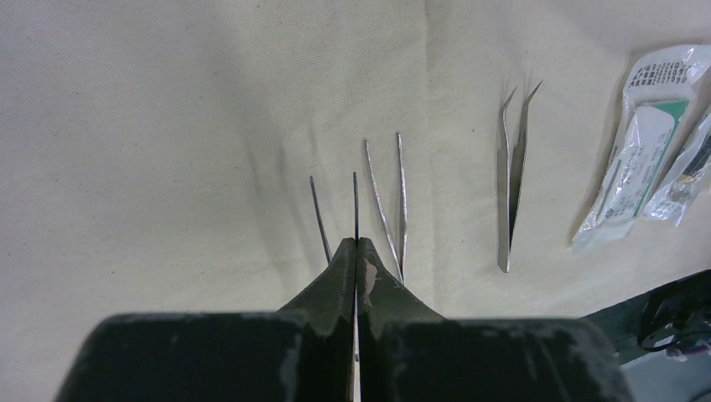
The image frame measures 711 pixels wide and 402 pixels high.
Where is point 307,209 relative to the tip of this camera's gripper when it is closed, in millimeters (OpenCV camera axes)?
(-23, -15, 19)

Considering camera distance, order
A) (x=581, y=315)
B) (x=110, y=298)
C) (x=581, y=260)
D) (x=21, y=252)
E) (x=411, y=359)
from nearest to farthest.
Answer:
(x=411, y=359) → (x=21, y=252) → (x=110, y=298) → (x=581, y=260) → (x=581, y=315)

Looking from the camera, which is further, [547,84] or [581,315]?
[581,315]

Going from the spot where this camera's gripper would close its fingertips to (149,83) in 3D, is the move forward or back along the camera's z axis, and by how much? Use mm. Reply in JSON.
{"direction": "back", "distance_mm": 25}

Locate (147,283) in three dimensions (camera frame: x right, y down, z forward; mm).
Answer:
(-97, 37, 163)

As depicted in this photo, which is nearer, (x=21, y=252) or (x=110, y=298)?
(x=21, y=252)

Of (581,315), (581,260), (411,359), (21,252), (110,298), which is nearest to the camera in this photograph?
(411,359)

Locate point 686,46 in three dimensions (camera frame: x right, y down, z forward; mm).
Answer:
(167, -80, 185)

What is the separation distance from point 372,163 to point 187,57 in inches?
3.31

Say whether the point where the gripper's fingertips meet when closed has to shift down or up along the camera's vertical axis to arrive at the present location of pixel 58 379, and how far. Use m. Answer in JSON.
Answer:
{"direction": "down", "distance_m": 0.068}

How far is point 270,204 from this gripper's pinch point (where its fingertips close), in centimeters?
4.4

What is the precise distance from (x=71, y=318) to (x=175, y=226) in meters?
0.066

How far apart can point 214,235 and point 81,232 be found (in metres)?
0.049

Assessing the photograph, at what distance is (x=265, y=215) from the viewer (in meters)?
0.164

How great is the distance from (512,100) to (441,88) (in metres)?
0.039

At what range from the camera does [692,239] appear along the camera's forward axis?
28.7cm

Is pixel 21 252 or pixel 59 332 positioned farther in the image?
pixel 59 332

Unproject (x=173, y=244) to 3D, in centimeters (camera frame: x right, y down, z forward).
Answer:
(-8.2, 1.9, 15.7)

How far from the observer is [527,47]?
0.160 m

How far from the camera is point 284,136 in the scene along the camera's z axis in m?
0.148

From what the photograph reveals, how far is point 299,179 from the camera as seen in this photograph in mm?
160

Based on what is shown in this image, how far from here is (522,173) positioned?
0.196 meters

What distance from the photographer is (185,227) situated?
15.5 centimetres

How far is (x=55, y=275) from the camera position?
148mm

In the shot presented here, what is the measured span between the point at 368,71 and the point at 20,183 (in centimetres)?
13.4

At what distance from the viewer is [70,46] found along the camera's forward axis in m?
0.113
